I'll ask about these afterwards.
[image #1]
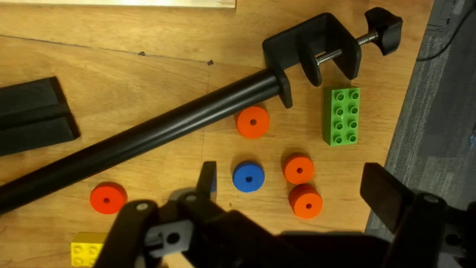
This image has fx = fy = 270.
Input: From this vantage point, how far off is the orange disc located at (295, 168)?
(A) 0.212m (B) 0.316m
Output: B
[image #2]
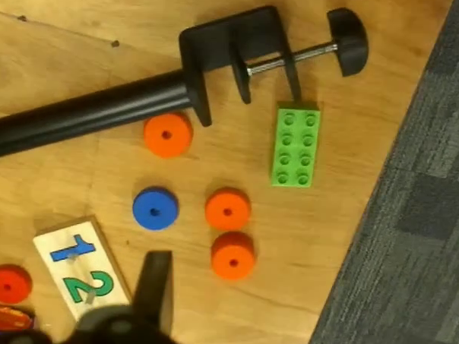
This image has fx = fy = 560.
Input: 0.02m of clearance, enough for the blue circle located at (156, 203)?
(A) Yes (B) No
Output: B
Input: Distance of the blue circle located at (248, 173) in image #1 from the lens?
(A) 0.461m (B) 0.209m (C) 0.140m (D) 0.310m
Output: D
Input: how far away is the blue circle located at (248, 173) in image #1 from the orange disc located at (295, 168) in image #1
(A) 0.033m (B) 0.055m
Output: B
